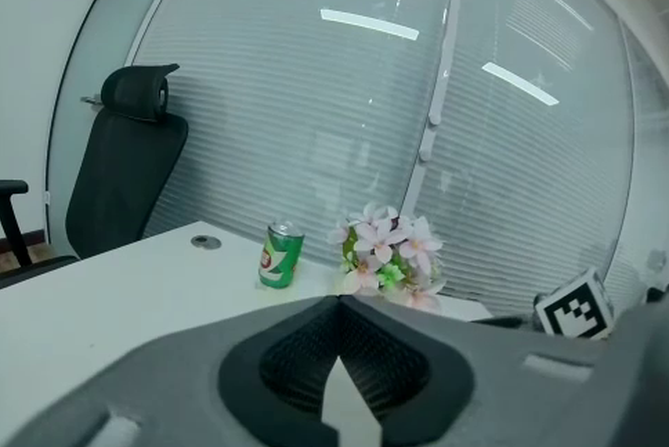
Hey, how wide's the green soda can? That'd be about 5.8 cm.
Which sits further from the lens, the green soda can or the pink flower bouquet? The more distant is the green soda can.
